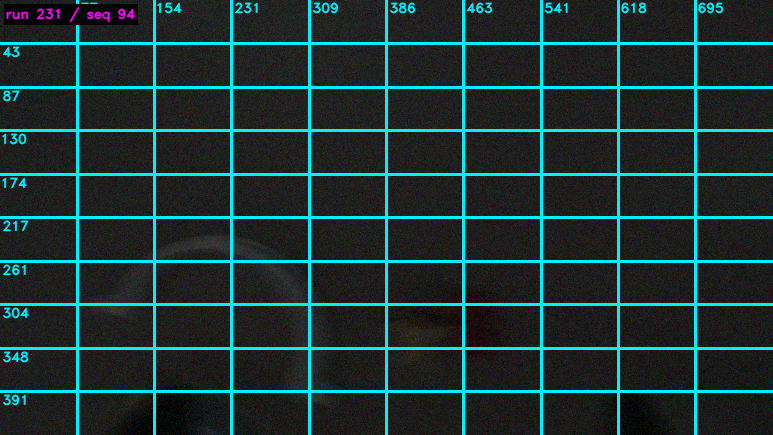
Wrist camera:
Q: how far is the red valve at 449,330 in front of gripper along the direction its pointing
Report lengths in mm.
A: 341 millimetres
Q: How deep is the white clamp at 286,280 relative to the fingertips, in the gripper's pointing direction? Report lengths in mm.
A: 361 millimetres
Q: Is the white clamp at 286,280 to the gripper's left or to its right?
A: left
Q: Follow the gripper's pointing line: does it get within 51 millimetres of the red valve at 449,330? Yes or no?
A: no
